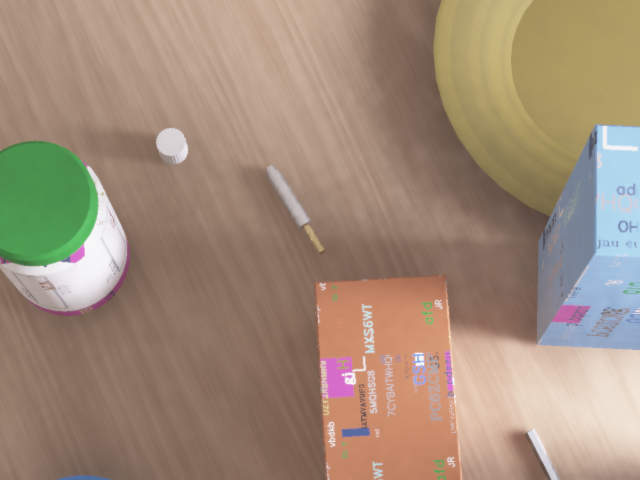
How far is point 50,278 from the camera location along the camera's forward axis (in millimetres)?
773

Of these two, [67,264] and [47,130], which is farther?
[47,130]

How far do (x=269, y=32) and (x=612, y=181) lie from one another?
289 mm

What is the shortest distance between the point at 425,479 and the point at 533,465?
0.098 metres

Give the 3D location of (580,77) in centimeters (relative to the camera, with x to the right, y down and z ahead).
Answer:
(14.4, -9.0, 88.8)

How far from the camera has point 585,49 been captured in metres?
0.892

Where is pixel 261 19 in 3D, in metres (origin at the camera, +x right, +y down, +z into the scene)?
(-0.033, -0.124, 0.903)

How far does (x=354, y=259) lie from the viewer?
0.867m

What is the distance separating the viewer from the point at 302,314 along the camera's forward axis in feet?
2.820

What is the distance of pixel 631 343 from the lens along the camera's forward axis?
836mm

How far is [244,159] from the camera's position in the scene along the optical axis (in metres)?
0.882

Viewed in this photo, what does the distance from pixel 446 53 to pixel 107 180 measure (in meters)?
0.198

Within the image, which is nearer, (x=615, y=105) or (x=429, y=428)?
(x=429, y=428)

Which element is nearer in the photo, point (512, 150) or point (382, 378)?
point (382, 378)

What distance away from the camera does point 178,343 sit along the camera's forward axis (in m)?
0.856

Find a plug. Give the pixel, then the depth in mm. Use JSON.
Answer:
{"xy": [293, 205], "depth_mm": 867}

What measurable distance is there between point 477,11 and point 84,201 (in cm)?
26.3

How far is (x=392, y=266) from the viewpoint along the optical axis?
86.6cm
